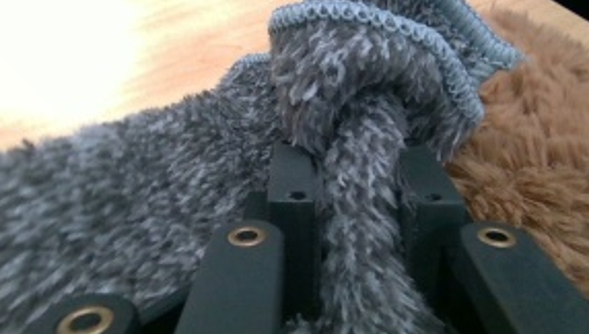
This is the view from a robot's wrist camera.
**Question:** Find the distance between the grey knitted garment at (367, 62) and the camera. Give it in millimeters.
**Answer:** 97 millimeters

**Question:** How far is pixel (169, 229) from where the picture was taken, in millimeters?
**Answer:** 104 millimeters

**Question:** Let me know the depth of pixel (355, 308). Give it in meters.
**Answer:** 0.077 meters

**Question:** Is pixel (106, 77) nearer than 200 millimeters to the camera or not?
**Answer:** No

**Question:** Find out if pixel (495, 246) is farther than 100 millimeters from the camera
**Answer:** No

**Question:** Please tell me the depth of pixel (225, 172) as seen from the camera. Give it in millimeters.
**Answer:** 115 millimeters

